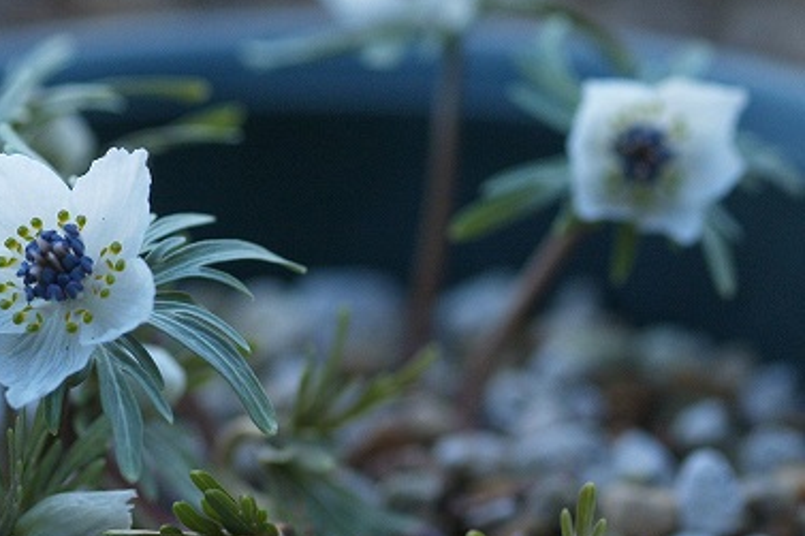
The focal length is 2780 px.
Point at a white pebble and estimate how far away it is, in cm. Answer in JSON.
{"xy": [709, 494], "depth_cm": 24.3}
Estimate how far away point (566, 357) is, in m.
0.28
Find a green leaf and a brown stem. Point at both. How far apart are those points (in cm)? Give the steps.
Green leaf: pixel (214, 255), depth: about 20.0 cm
Brown stem: pixel (436, 197), depth: about 26.8 cm
Gap in the image plane: about 2.4 cm
Depth gap = 26.8 - 20.0 = 6.8 cm
Distance = sqrt(gap in the image plane^2 + depth gap^2) = sqrt(2.4^2 + 6.8^2) = 7.2 cm
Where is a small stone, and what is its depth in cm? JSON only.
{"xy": [560, 451], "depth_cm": 25.8}
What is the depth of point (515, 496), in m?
0.25
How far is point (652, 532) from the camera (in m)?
0.24
